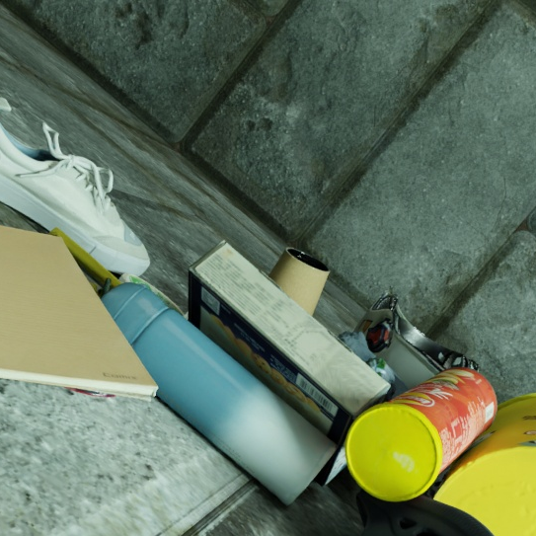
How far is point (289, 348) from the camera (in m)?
0.76
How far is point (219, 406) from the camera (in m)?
0.69
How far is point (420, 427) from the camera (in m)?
0.70
